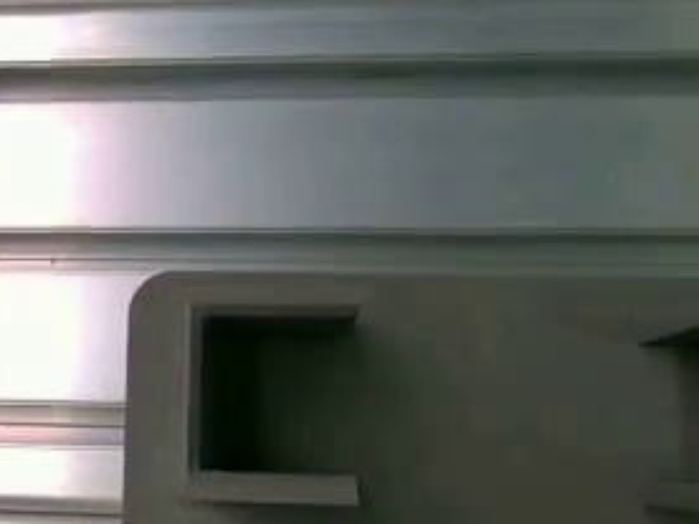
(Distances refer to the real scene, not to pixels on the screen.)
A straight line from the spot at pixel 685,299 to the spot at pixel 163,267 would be 11 cm long.
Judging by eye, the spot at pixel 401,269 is 23 cm from the camera.
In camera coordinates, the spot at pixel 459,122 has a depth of 24 cm.
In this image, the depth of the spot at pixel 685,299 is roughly 23 cm.
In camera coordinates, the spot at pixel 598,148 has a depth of 24 cm.
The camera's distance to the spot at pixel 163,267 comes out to 23 cm.
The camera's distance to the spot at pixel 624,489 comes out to 22 cm.
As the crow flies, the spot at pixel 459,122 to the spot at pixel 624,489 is 9 cm.
